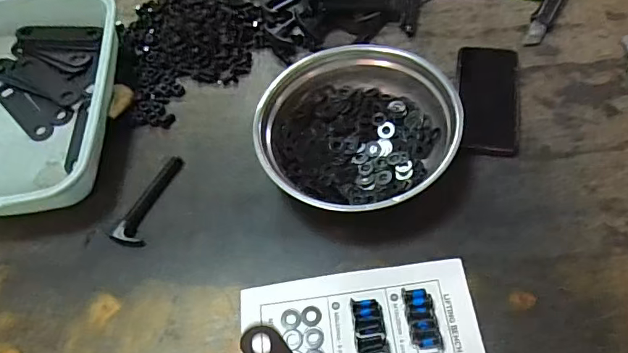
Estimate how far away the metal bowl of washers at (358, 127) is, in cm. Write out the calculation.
Endpoints: (251, 129), (463, 127)
Physical size ~ 23.8 cm
Apparent size = sqrt((463 - 251)**2 + (129 - 127)**2) = 212 px
Focal length ~ 480 px
Depth = focal length * physical size / apparent size = 480 * 23.8 / 212 = 53.9 cm
